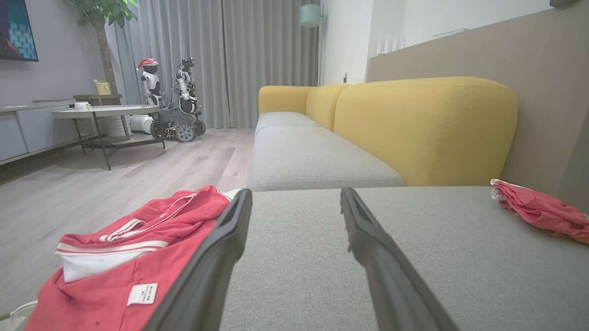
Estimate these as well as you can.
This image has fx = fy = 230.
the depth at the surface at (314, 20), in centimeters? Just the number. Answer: 294
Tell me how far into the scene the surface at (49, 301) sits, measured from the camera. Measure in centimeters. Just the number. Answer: 24
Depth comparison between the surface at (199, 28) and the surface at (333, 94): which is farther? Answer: surface at (199, 28)
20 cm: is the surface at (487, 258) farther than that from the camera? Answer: yep
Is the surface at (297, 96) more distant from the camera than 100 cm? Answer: yep
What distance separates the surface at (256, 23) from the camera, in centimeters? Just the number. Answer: 332
